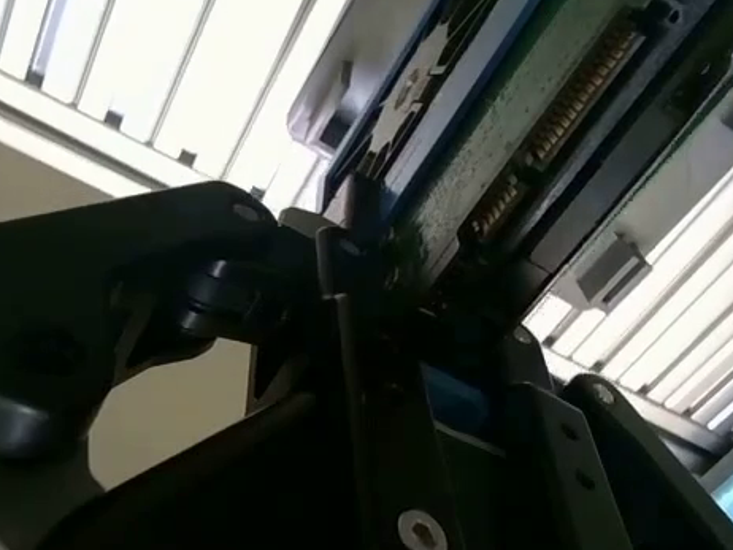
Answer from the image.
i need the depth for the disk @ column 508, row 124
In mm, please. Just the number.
111
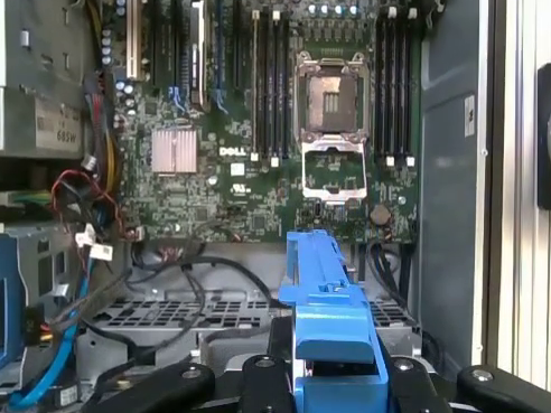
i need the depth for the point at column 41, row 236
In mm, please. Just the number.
352
